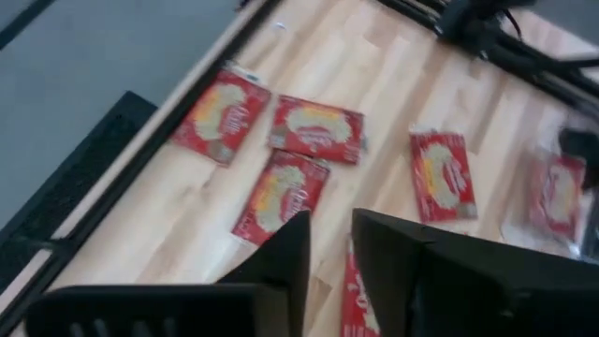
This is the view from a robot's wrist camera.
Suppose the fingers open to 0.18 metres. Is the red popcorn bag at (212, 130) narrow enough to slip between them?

Yep.

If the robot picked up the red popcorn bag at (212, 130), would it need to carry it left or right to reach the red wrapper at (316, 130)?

Right.

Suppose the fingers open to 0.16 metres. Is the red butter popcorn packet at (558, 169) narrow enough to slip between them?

Yep.

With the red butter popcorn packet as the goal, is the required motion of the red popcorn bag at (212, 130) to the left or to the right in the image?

Right.

